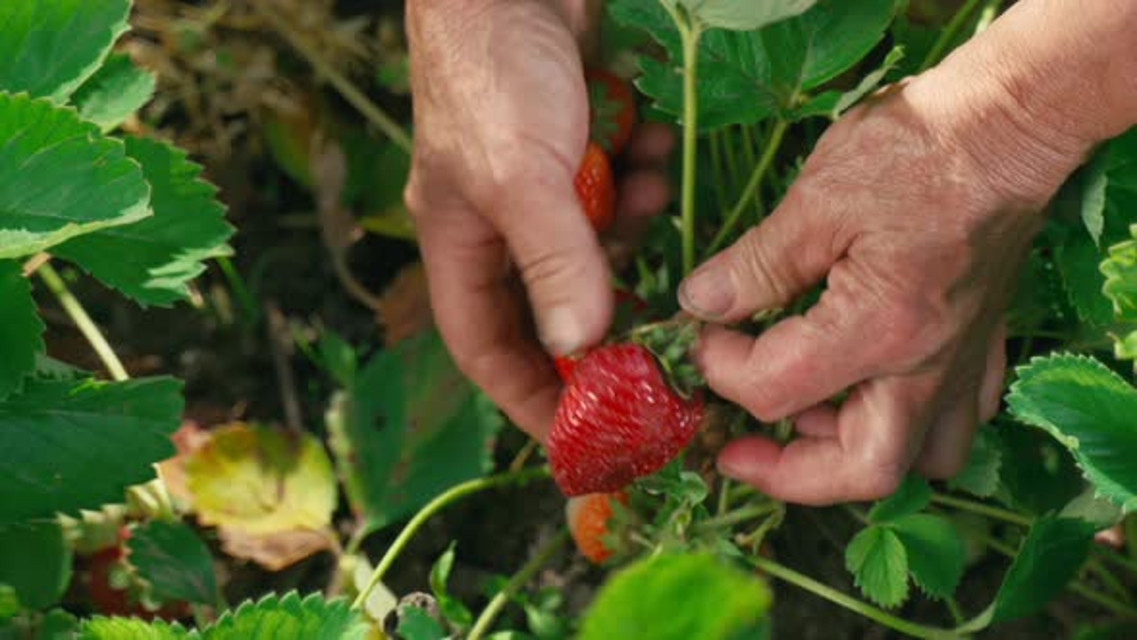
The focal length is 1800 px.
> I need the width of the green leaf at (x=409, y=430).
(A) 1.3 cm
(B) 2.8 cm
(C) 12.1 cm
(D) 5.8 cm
D
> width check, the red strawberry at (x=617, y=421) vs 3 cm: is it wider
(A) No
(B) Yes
B
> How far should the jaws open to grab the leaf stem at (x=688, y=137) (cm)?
0.4 cm
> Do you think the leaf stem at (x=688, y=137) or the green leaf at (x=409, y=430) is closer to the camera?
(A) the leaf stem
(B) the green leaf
A
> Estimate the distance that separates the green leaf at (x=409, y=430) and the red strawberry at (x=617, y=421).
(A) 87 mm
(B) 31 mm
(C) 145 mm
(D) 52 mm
C
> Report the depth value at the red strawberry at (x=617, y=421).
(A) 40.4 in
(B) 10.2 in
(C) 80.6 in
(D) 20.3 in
D
